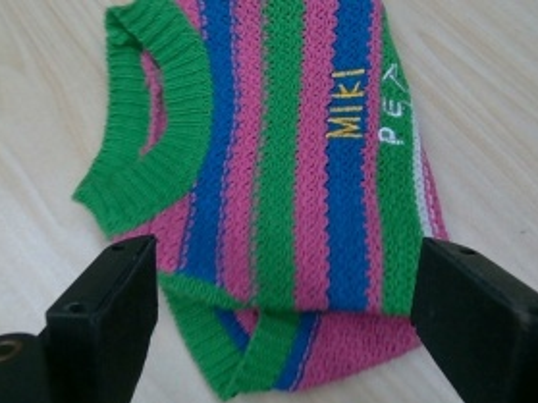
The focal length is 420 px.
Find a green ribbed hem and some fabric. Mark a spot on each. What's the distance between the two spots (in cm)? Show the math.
Green ribbed hem: at (132, 186), depth: about 18.8 cm
Fabric: at (261, 164), depth: about 18.0 cm
Difference across the image: about 5.8 cm
Depth difference = 18.8 - 18.0 = 0.8 cm
Total distance = sqrt(difference across the image^2 + depth difference^2) = sqrt(5.8^2 + 0.8^2) = 5.9 cm
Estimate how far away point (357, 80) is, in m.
0.179
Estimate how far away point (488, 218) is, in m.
0.183
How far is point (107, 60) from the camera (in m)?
0.204
